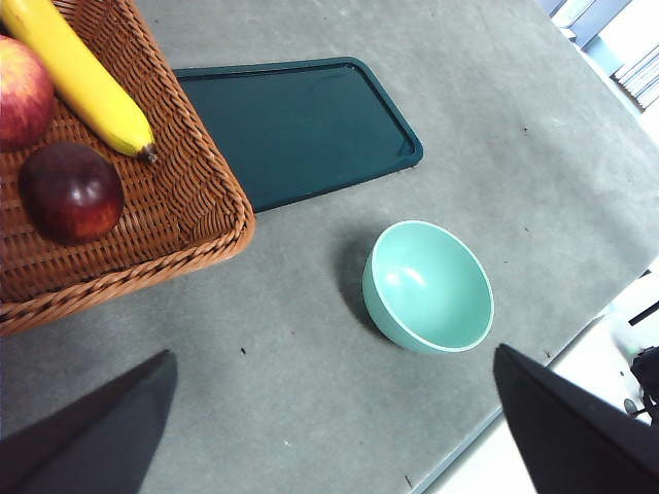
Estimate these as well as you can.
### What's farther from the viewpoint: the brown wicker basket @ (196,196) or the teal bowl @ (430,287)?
the teal bowl

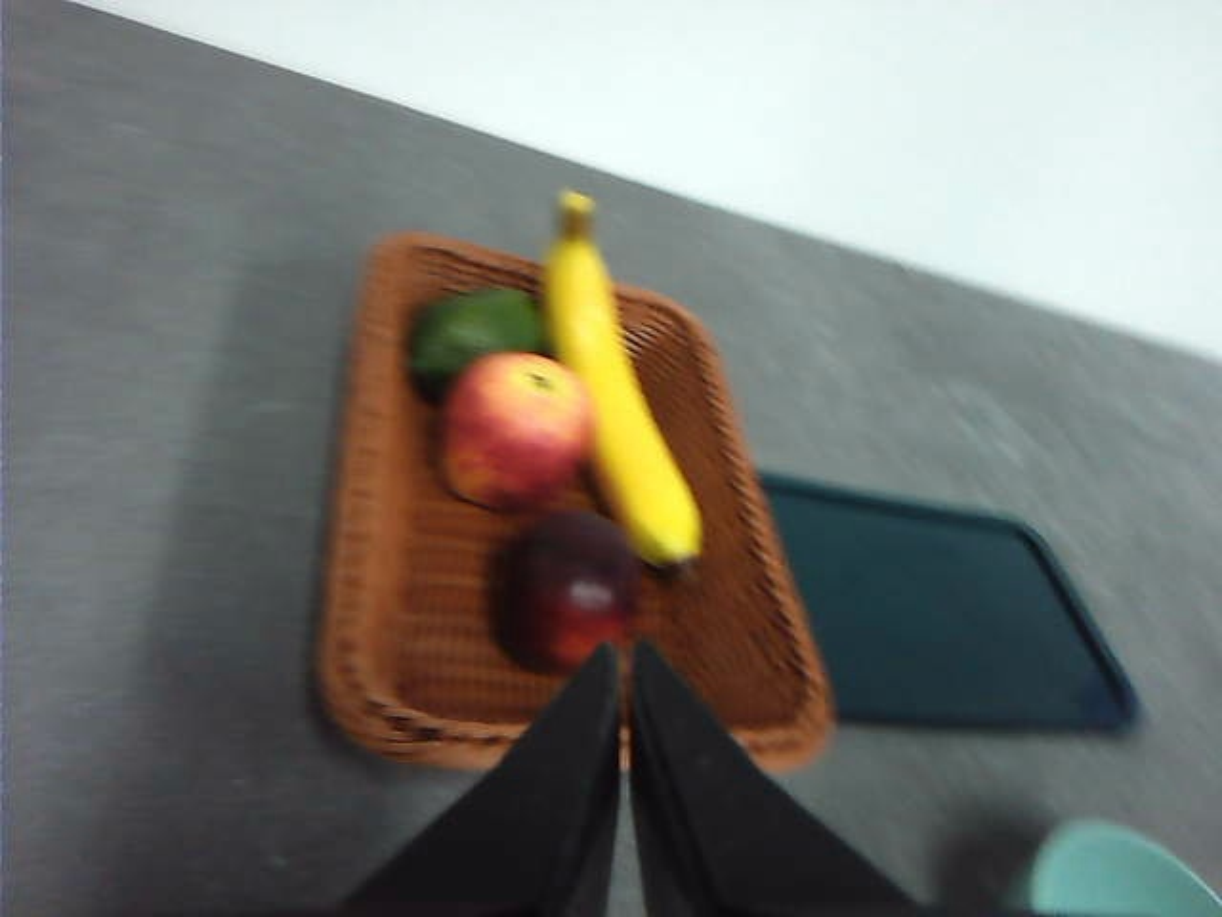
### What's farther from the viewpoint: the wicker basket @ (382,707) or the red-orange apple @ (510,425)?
the red-orange apple

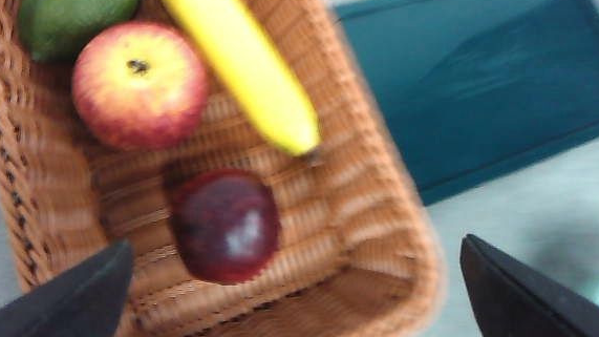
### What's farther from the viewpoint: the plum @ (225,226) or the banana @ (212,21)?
the banana

